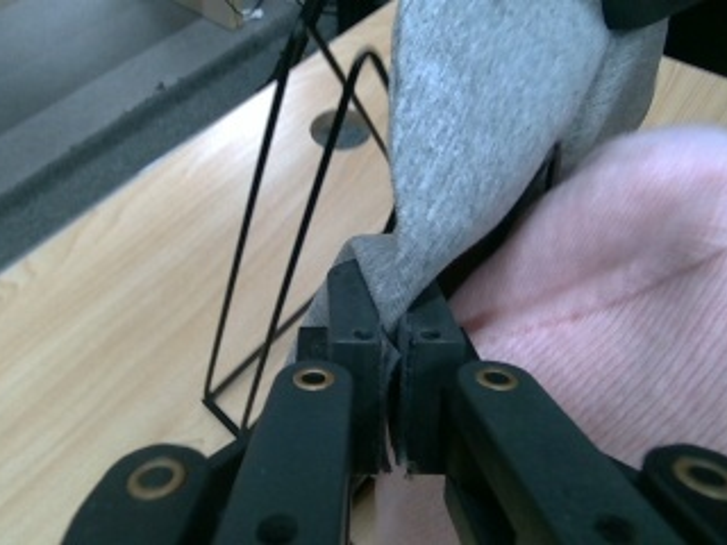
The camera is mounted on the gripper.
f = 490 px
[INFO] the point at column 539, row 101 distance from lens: 0.11 meters
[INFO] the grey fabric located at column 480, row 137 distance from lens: 0.09 meters
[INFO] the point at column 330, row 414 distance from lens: 0.06 meters
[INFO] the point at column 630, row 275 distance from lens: 0.11 meters
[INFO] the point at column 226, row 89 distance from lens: 1.33 meters
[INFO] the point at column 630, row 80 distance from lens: 0.17 meters
